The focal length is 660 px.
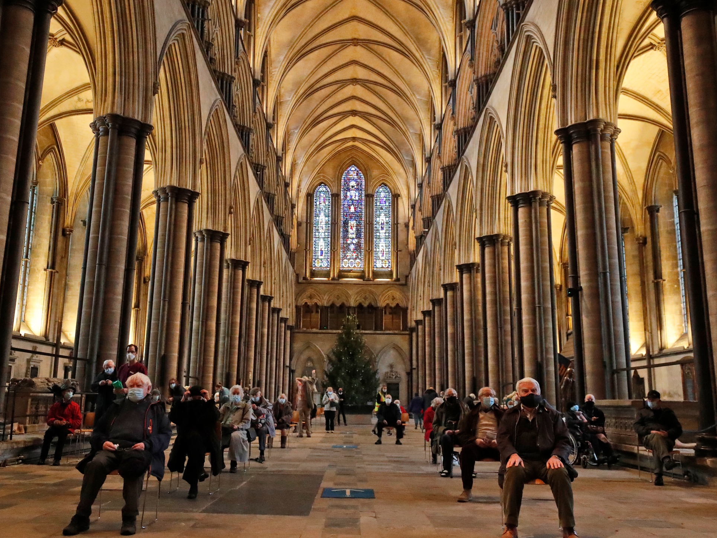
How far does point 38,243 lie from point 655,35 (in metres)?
21.1

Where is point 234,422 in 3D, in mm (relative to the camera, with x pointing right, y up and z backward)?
(-1485, -1832, -7863)

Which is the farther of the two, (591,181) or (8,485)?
(591,181)

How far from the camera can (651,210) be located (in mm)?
23761

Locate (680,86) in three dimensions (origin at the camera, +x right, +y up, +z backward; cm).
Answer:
(416, 236, -862)

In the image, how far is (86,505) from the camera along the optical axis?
4.12 meters

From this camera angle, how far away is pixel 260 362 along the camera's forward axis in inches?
1186

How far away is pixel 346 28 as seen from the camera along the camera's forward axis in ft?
101

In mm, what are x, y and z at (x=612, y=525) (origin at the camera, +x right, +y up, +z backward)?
(1797, -1817, -4717)

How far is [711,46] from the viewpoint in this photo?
8253 mm

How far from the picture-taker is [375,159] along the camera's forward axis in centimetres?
4190

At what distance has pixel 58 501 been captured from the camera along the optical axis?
5300 mm

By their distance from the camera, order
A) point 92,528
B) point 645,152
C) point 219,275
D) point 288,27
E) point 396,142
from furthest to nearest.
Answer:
point 396,142, point 288,27, point 645,152, point 219,275, point 92,528

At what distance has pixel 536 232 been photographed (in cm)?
1587

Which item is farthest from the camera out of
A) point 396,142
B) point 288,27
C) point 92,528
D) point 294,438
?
point 396,142

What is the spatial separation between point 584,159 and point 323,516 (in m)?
9.06

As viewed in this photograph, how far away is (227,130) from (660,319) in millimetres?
16000

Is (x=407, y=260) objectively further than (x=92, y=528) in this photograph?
Yes

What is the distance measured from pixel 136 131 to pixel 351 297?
1142 inches

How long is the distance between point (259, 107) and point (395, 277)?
56.8ft

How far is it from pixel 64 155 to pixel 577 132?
1908cm

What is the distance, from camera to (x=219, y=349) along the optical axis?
21.7 meters

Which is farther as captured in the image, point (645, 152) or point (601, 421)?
point (645, 152)
